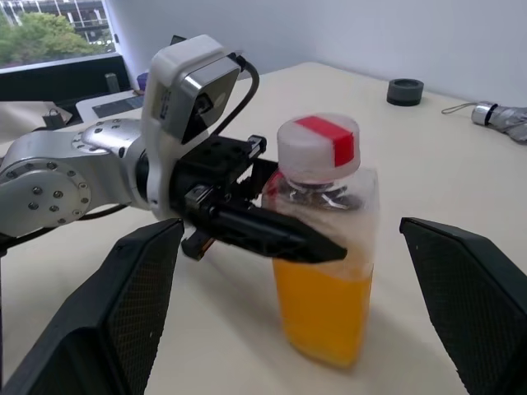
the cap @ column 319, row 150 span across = 35 millimetres
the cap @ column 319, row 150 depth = 137 millimetres
